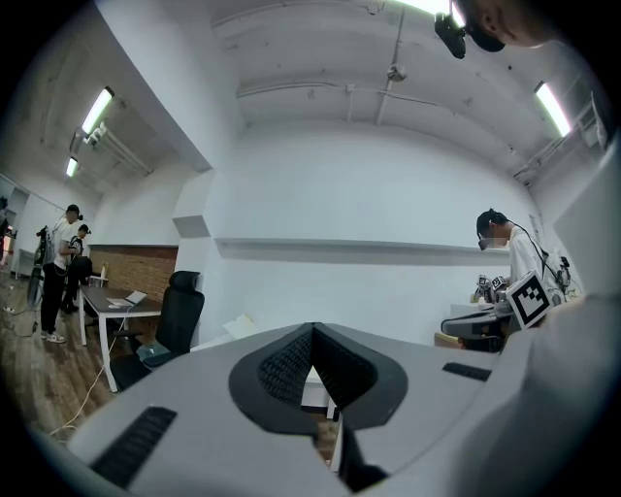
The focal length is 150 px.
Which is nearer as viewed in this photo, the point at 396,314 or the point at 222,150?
the point at 396,314

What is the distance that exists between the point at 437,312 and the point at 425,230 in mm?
744

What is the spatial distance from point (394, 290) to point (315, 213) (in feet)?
2.997

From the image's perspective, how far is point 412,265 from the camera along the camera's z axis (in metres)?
1.143

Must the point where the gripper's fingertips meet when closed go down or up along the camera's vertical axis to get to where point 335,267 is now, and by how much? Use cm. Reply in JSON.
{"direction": "down", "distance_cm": 9.7}

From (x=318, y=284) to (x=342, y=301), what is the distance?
22.8 cm

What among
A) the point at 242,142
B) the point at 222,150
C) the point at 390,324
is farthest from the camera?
the point at 242,142

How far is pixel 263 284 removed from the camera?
118.2 cm

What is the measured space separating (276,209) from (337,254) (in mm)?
637

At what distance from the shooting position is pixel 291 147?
1.373m

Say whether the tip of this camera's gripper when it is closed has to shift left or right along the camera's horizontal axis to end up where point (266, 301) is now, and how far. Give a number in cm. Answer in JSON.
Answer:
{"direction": "left", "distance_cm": 37.4}

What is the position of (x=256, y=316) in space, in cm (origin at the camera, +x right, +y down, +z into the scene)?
(-44.7, 56.3, 111.0)

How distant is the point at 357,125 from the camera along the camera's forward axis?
4.704 feet

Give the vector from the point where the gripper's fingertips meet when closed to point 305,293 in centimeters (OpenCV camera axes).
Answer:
(-5.2, 30.4, 103.4)

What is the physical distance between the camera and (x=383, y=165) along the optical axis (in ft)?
4.069

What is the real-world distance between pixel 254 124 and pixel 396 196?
1990 millimetres

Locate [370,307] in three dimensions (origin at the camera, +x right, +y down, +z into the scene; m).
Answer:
(0.476, 0.466, 1.081)

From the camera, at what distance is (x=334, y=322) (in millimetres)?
1070

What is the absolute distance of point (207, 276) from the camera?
1.062m

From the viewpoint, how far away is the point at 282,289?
1.162 meters

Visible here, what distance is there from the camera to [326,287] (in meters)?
1.147

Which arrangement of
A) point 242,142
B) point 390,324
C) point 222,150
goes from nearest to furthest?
point 390,324, point 222,150, point 242,142

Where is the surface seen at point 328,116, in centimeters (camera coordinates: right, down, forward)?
(21.6, -161.1, 141.8)

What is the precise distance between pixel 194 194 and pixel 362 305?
1.748 meters

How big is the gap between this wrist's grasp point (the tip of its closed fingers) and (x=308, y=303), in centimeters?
108.1

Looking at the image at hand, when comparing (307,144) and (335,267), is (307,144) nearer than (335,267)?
No

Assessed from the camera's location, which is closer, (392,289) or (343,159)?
(392,289)
